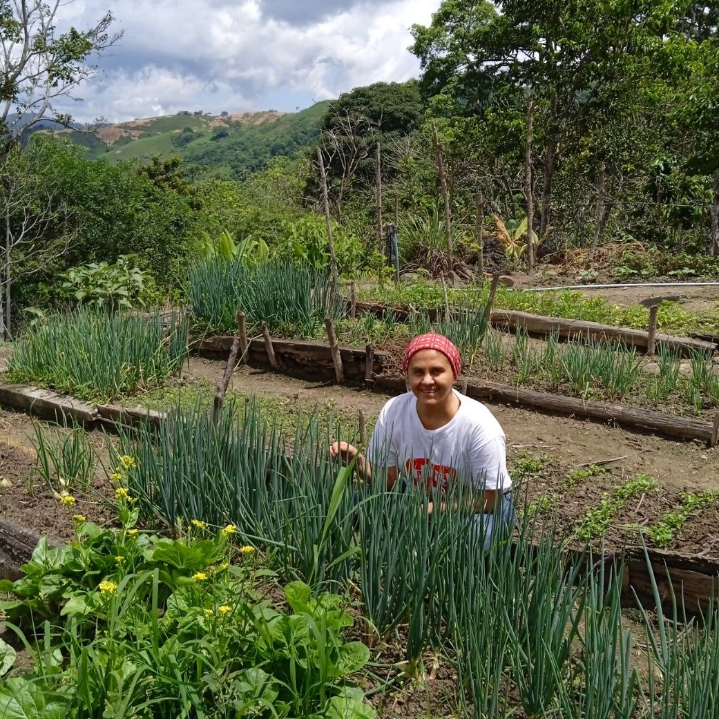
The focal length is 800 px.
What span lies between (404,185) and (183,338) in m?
8.53

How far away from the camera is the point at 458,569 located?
233 centimetres

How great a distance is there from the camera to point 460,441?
3.05m

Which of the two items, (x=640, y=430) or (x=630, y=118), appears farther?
(x=630, y=118)

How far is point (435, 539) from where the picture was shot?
93.1 inches

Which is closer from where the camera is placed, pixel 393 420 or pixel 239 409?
pixel 393 420

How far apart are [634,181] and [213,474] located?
12297 mm

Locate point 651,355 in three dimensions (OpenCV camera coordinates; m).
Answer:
(2.20, -0.03, 6.08)

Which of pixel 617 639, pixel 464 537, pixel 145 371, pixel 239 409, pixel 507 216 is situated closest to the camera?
pixel 617 639

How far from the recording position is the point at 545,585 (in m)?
2.12

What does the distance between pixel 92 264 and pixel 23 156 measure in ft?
25.5

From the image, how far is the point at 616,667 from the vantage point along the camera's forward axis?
2078 mm

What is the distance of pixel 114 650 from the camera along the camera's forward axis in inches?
74.9

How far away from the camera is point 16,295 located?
15292 millimetres

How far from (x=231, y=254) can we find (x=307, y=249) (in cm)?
81

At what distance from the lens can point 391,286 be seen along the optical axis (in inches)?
342

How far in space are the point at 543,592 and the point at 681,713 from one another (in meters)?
0.47

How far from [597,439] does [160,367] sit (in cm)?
319

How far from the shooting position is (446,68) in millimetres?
18298

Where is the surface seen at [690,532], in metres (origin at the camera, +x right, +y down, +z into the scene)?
(1.34, 0.71, 3.27)

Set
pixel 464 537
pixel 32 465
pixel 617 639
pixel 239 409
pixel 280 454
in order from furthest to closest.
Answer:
pixel 239 409 → pixel 32 465 → pixel 280 454 → pixel 464 537 → pixel 617 639

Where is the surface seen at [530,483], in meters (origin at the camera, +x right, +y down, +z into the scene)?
(0.86, 0.62, 4.01)

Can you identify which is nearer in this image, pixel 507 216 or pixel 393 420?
pixel 393 420
